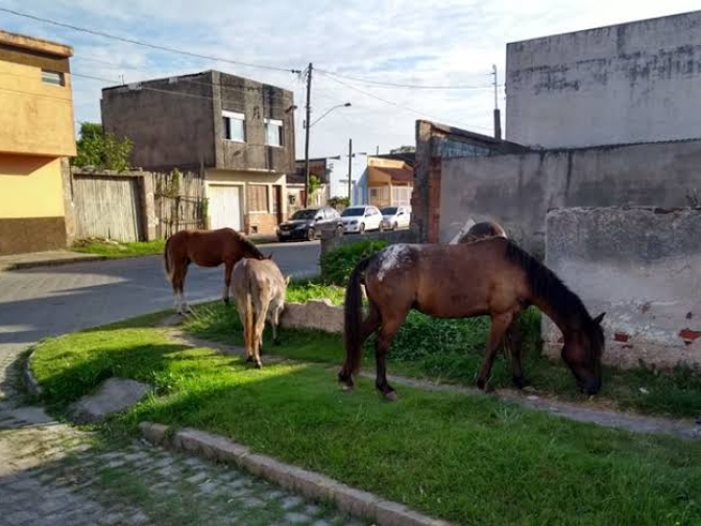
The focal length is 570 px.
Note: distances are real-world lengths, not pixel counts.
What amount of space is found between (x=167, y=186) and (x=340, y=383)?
21678mm

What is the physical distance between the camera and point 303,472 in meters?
3.94

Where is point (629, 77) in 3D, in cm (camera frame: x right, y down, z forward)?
(976, -648, 1992)

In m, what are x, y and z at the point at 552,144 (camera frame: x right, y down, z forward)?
(7.82, -4.59, 22.06)

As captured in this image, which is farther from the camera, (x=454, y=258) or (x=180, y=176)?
(x=180, y=176)

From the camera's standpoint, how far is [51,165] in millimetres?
20156

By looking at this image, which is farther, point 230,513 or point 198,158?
point 198,158

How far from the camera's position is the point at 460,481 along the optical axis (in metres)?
3.53

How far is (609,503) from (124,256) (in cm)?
1996

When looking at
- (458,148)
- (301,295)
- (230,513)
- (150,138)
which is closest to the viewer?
(230,513)

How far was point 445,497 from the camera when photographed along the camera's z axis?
3397 mm

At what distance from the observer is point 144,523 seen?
3617 mm

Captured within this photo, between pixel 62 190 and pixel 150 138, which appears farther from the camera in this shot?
pixel 150 138

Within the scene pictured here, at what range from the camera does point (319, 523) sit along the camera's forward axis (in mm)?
3523

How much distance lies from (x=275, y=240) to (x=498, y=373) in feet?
78.2

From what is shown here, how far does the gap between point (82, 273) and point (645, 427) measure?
15.1 metres

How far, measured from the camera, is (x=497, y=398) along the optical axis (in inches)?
200

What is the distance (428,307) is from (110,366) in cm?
380

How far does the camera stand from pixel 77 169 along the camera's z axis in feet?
70.2

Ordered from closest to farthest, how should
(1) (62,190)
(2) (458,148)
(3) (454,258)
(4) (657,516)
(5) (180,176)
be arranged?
1. (4) (657,516)
2. (3) (454,258)
3. (2) (458,148)
4. (1) (62,190)
5. (5) (180,176)

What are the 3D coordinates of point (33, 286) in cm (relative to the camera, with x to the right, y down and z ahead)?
(-759, 56, 1366)

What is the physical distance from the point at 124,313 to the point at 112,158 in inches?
681

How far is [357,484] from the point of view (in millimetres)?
3697
